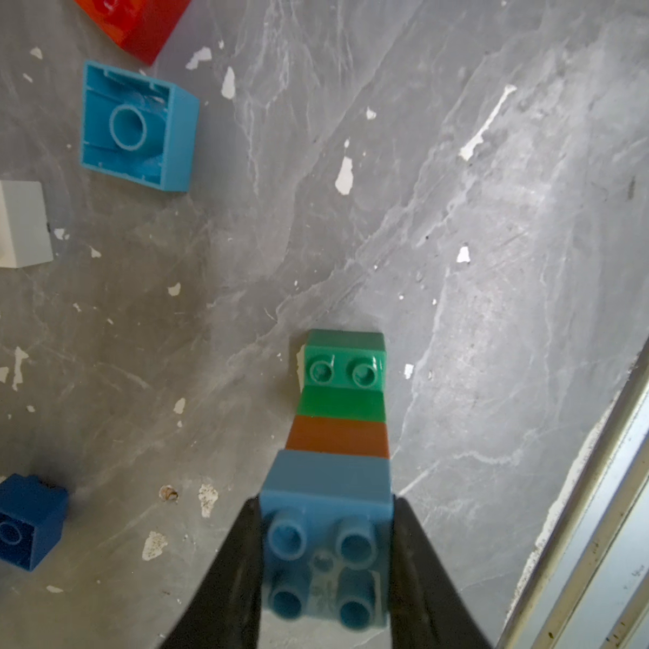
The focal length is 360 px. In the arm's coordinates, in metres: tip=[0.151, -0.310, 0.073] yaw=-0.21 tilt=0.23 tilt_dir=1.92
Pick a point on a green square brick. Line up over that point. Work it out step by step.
Green square brick: at (345, 357)
Going straight down, the gripper lands at: (317, 520)
Gap right in the image ≈ 0.005 m
Gap up in the image ≈ 0.026 m
Image right, in the arm's axes = (cos(yaw), sin(yaw)) = (cos(-0.21), sin(-0.21)) = (0.978, -0.208)
Image up, in the arm's axes = (-sin(yaw), cos(yaw)) = (0.208, 0.978)
Move = gap right × image right + gap up × image up = 0.005 × (0.978, -0.208) + 0.026 × (0.208, 0.978) = (0.010, 0.024) m
Goal = tip + move = (0.151, -0.310) + (0.010, 0.024) = (0.161, -0.286) m
Length of the move = √(0.010² + 0.024²) = 0.026 m
Lined up already (within 0.02 m)? 0.026 ≥ 0.02, so no
